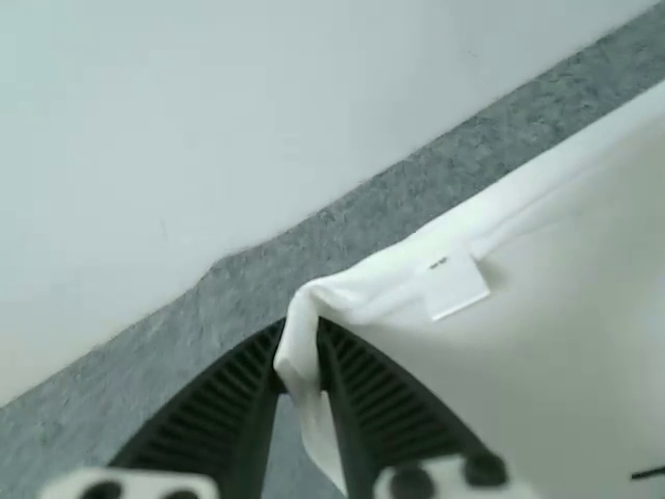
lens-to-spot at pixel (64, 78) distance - 22.5 cm.
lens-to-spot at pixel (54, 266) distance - 31.3 cm.
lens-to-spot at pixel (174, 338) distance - 34.7 cm.
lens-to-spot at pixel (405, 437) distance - 8.3 cm.
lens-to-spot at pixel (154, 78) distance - 23.6 cm.
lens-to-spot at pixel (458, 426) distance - 8.4 cm.
